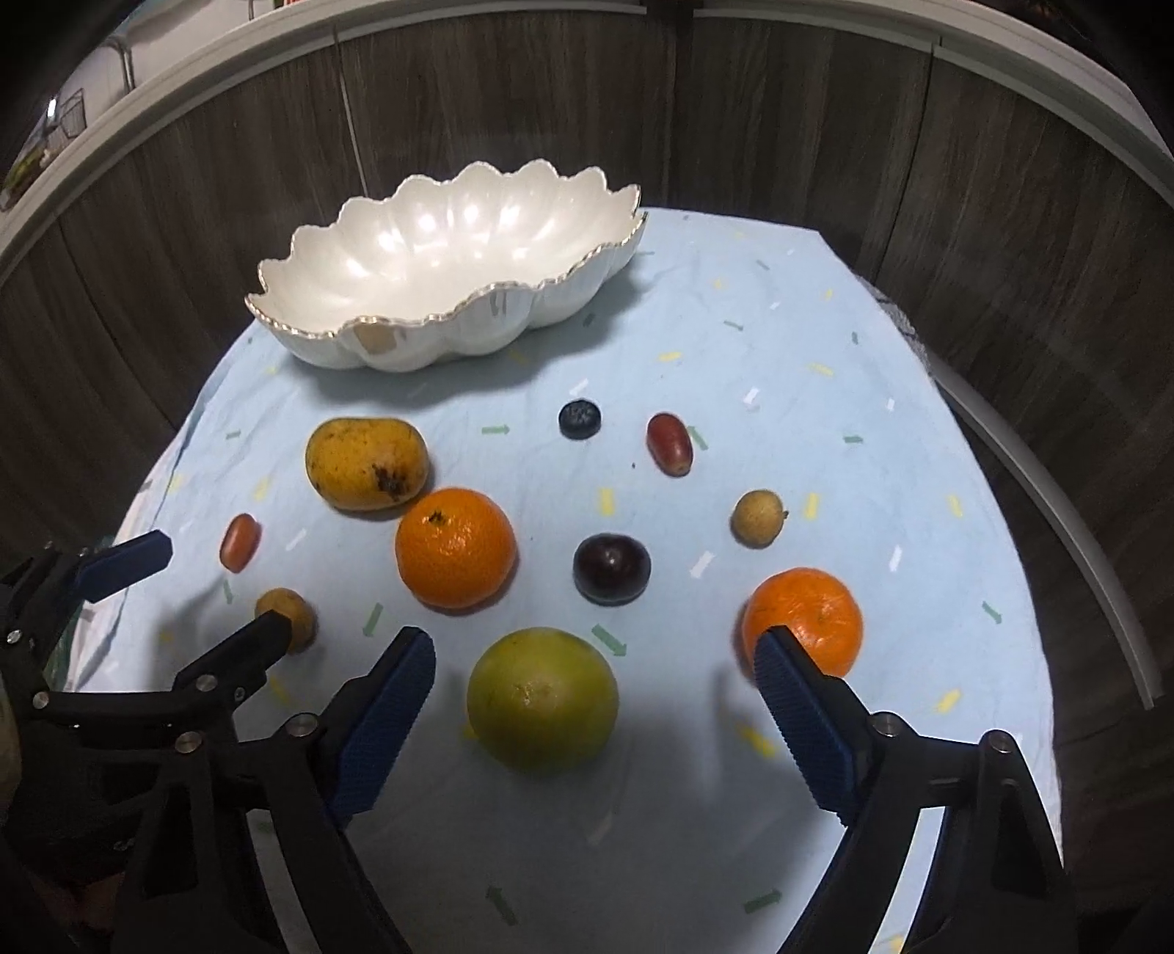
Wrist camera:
[request] If the picture were reflected across its vertical centre line, is the mango then to the right or left of the blueberry? Answer in JSON.
[reply] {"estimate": "right"}
[request] If a function returns true when its first argument is farther from the camera, does `check(the mango, the green fruit at (541, 699))` return true? Answer in JSON.
[reply] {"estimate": "yes"}
[request] Would the horizontal pixel coordinate of the centre be larger than that of the mango? Answer in JSON.
[reply] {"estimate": "yes"}
[request] If someone said the green fruit at (541, 699) is farther from the camera than the mango, would they be right or wrong? Answer in JSON.
[reply] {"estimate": "wrong"}
[request] If you crop this photo from the bottom edge upward, is the blueberry the last of the two to be cut away, compared with the green fruit at (541, 699)? Answer in JSON.
[reply] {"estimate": "yes"}
